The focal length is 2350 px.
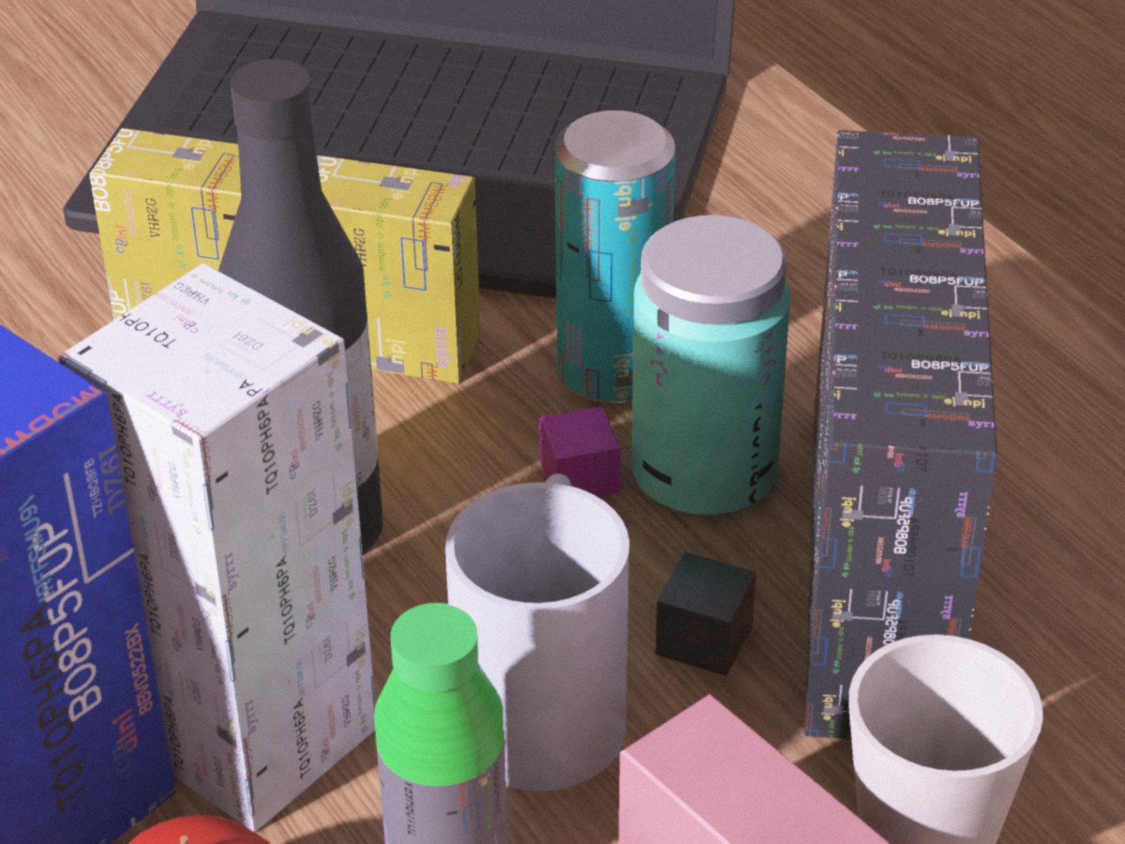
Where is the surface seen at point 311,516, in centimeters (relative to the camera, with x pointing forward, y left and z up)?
(85.0, 9.1, -3.4)

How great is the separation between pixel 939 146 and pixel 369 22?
45.3cm

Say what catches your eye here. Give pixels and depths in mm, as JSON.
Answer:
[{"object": "bottle", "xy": [441, 735], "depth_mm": 816}, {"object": "cube", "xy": [705, 613], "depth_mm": 956}]

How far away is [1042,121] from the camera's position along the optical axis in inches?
95.75

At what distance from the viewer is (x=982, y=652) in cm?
87.1

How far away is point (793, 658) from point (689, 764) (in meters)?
0.144

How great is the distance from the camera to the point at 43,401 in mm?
787

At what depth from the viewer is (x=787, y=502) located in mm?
1053

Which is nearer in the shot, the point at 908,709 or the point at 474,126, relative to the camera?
the point at 908,709

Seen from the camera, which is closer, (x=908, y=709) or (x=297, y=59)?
(x=908, y=709)

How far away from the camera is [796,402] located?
43.51 inches

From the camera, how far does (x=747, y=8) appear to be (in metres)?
2.606

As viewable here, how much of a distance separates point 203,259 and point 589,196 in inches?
7.81

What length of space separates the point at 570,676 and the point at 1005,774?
0.166m

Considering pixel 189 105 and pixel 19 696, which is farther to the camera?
pixel 189 105

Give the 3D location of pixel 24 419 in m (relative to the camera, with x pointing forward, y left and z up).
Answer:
(0.781, 0.179, 0.001)

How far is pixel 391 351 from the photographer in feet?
3.654

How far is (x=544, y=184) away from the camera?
1.221 m
